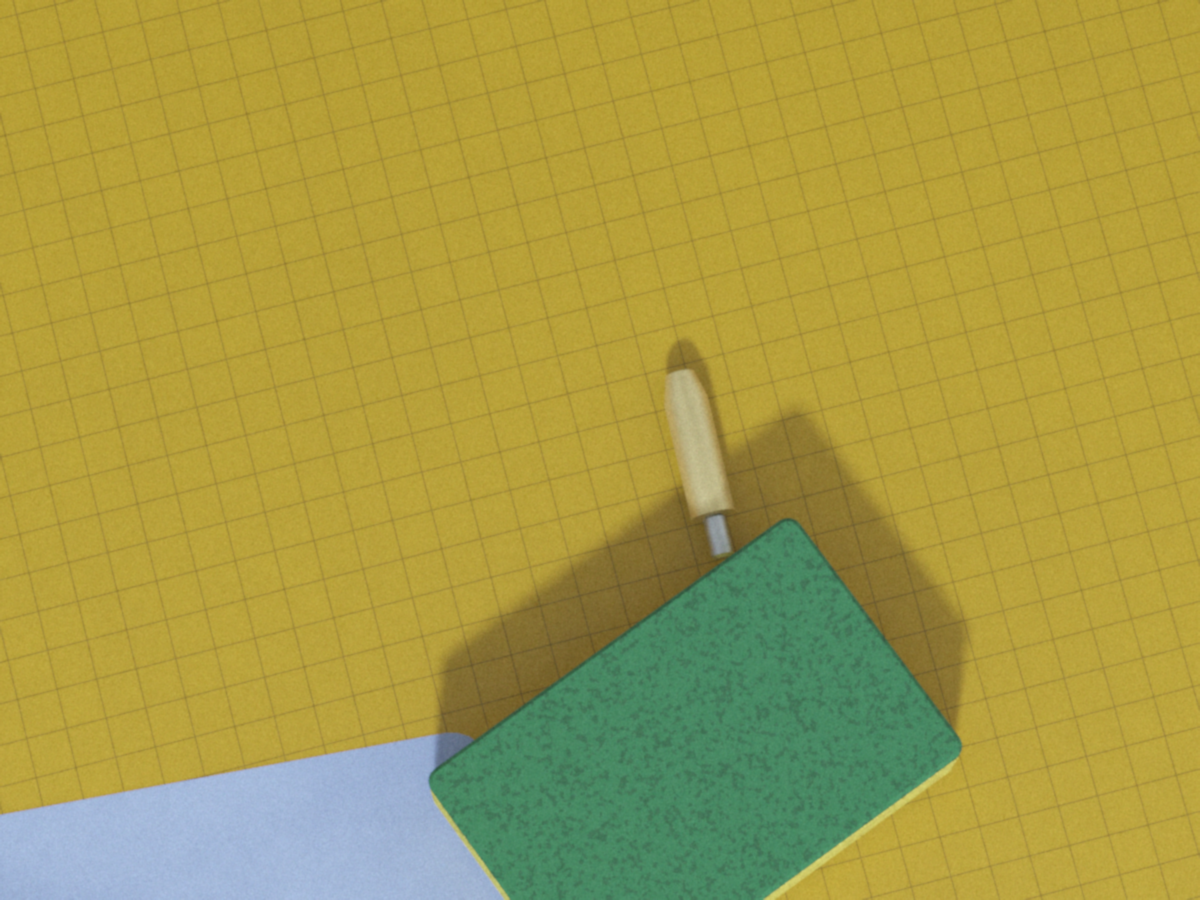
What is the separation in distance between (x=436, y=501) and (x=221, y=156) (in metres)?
0.104

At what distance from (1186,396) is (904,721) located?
11.8 cm

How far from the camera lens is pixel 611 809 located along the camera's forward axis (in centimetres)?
113.5

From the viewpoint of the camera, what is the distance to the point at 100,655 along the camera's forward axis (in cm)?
117.4

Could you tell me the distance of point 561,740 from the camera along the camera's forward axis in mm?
1138

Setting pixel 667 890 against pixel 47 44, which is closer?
pixel 667 890

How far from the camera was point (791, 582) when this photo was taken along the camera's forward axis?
1.146 m

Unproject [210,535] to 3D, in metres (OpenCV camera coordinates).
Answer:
(-0.097, 0.021, 1.180)

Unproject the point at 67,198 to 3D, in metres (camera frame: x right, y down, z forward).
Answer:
(-0.134, -0.063, 1.197)

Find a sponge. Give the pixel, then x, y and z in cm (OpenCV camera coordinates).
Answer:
(704, 745), at (2.5, 7.1, 113.8)

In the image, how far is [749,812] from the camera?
1.135 metres

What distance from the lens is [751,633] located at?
1.143 m

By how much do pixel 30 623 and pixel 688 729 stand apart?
0.168 metres

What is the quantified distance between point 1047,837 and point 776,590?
3.66 inches

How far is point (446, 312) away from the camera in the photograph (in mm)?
1191

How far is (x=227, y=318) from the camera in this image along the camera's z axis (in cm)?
119.1
